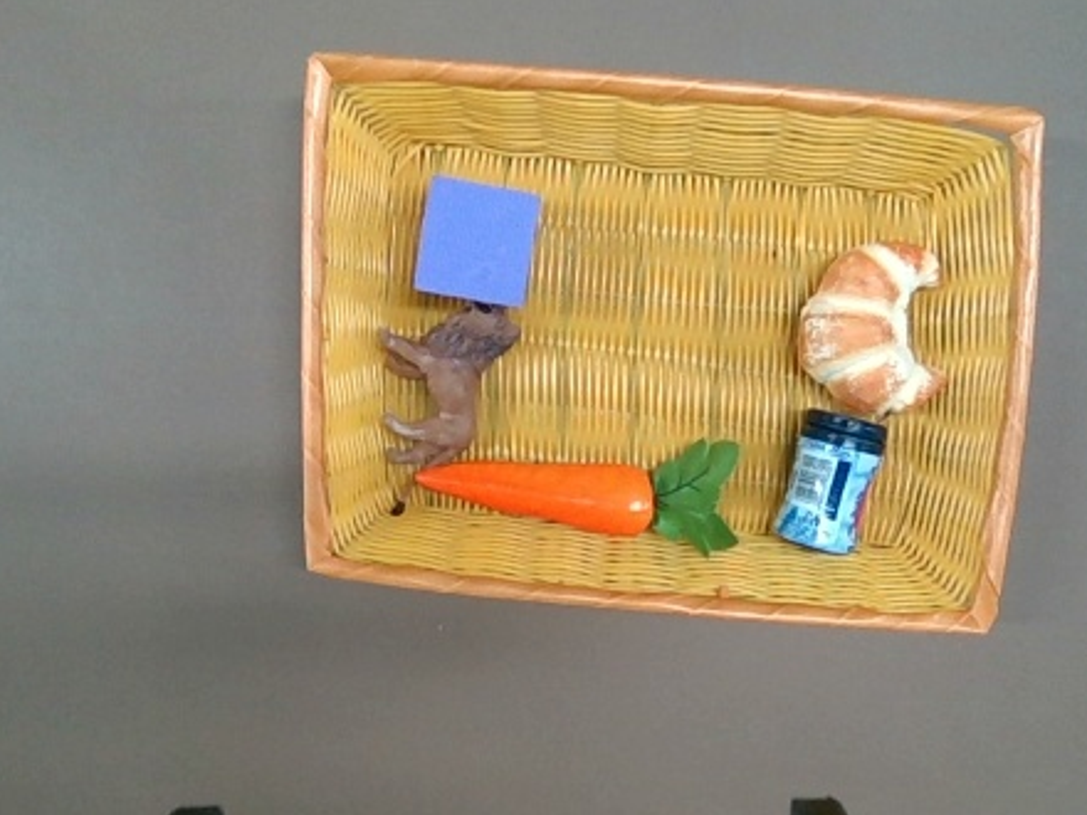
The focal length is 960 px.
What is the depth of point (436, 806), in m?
0.616
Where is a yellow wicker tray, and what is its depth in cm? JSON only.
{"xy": [700, 198], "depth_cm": 56.5}
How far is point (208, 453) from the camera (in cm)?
59.2
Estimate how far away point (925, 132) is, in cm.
50.7
